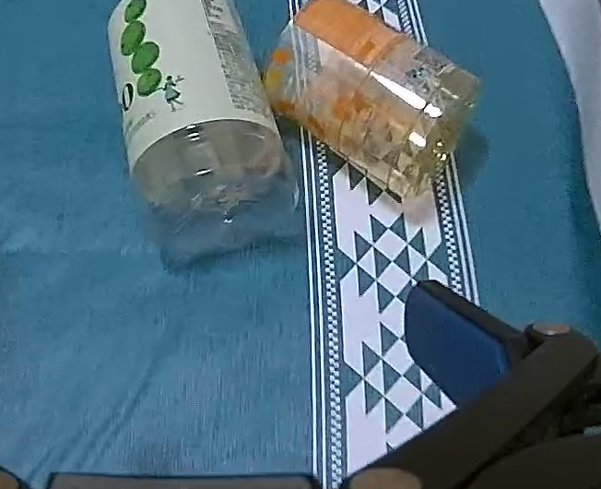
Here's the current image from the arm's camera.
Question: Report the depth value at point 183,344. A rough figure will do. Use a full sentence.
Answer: The depth of point 183,344 is 28 centimetres.

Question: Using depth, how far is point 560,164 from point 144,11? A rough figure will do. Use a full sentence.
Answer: The direct distance between point 560,164 and point 144,11 works out to 21 centimetres.

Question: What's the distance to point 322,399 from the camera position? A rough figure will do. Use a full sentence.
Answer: Measured from the camera, point 322,399 is 27 centimetres away.

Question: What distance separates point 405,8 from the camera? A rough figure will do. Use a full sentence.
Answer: Point 405,8 appears at a camera distance of 36 centimetres.

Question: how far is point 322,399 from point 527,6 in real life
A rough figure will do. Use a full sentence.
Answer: The actual distance between point 527,6 and point 322,399 is close to 24 centimetres.

